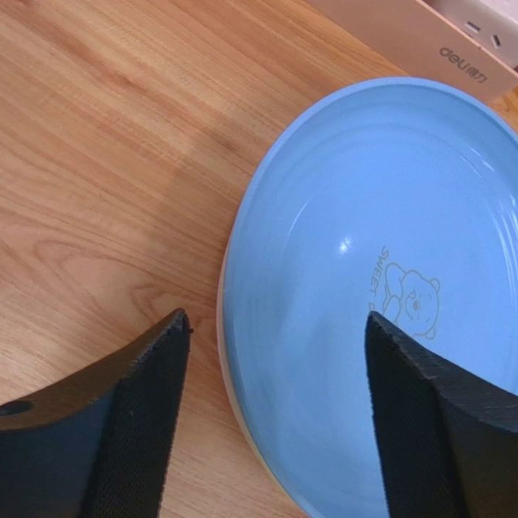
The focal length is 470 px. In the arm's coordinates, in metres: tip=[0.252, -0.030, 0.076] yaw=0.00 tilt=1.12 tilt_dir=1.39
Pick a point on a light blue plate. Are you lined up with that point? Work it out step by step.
Light blue plate: pixel (395, 280)
Going straight down, the gripper lands at: (249, 328)
Gap right in the image ≈ 0.077 m
Gap up in the image ≈ 0.026 m
Image right, in the arm's axes = (cos(yaw), sin(yaw)) = (cos(0.00), sin(0.00)) = (1.000, 0.000)
Image up, in the arm's axes = (-sin(yaw), cos(yaw)) = (0.000, 1.000)
Move = gap right × image right + gap up × image up = 0.077 × (1.000, 0.000) + 0.026 × (0.000, 1.000) = (0.077, 0.026) m
Target = tip + move = (0.252, -0.030) + (0.077, 0.026) = (0.329, -0.004) m
Length of the move = √(0.077² + 0.026²) = 0.081 m
Lined up (within 0.02 m)? 0.081 ≥ 0.02, so no
